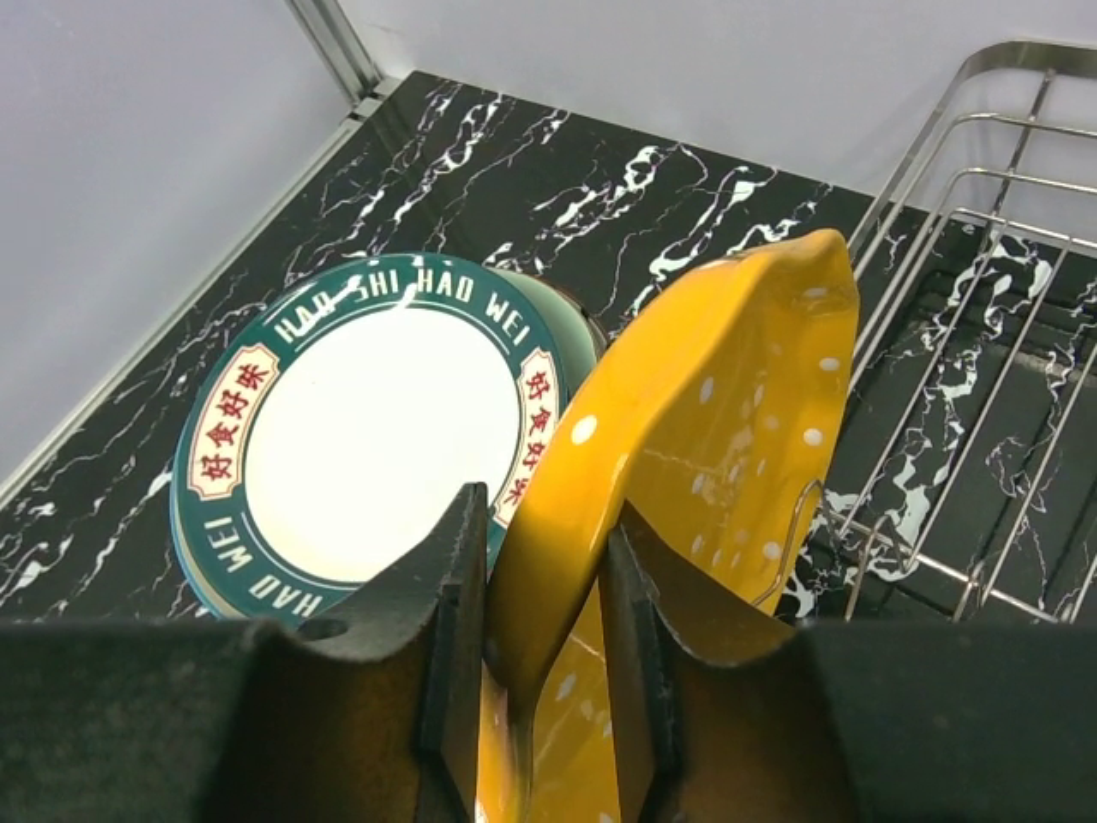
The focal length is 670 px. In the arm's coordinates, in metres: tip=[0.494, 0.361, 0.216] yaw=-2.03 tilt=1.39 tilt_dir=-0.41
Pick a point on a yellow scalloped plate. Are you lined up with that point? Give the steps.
Yellow scalloped plate: pixel (707, 419)
Spot straight below the gripper: (547, 506)
Error right in the picture ≈ 0.036 m
Error up in the picture ≈ 0.030 m
Picture right, in the arm's axes = (cos(yaw), sin(yaw)) = (cos(-2.03), sin(-2.03)) = (-0.443, -0.896)
Picture up, in the arm's axes = (-sin(yaw), cos(yaw)) = (0.896, -0.443)
Move = error right * picture right + error up * picture up = 0.036 * (-0.443, -0.896) + 0.030 * (0.896, -0.443) = (0.011, -0.046) m
Goal = tip + move = (0.494, 0.361) + (0.011, -0.046) = (0.505, 0.315) m
Distance to move = sqrt(0.011^2 + (-0.046)^2) = 0.047 m
Lined up (within 0.02 m)? 0.047 >= 0.02, so no
